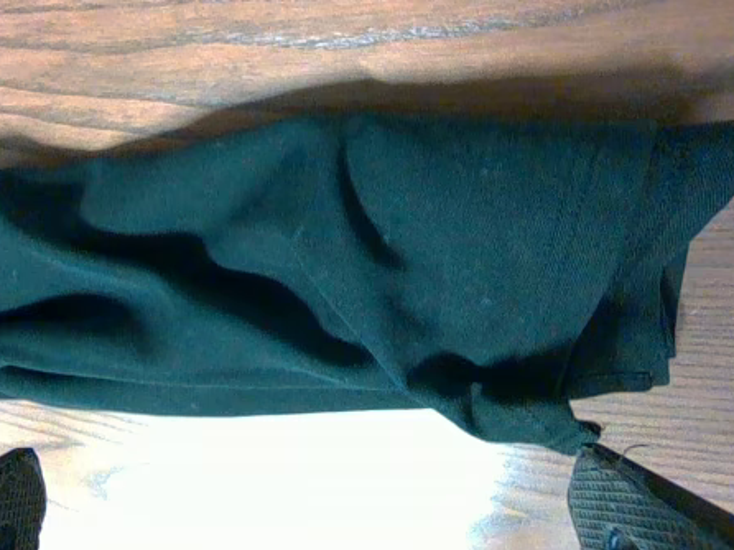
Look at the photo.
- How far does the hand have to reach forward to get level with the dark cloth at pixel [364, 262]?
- 10.9 cm
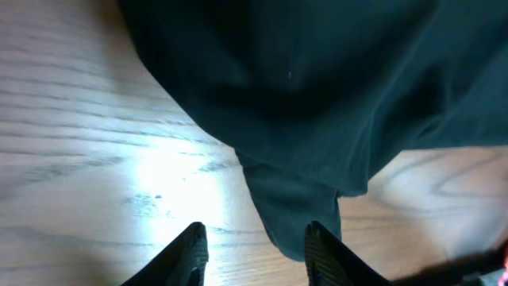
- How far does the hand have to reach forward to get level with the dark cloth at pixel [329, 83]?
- 7.8 cm
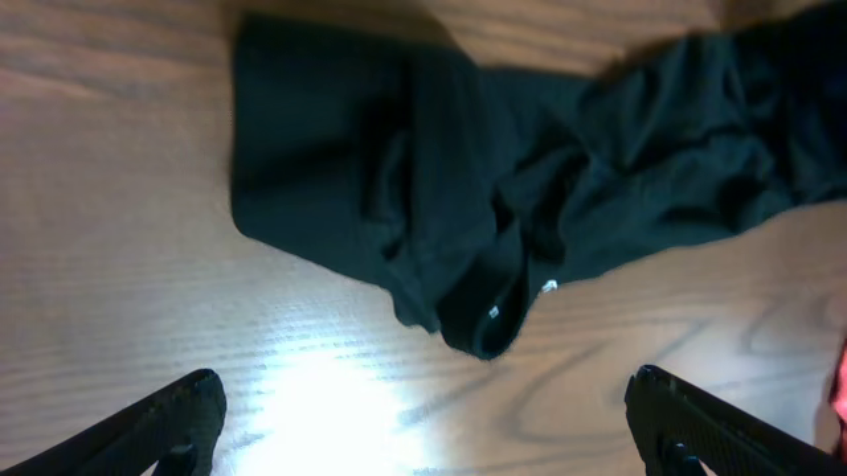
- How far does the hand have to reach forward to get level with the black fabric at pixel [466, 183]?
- 11.8 cm
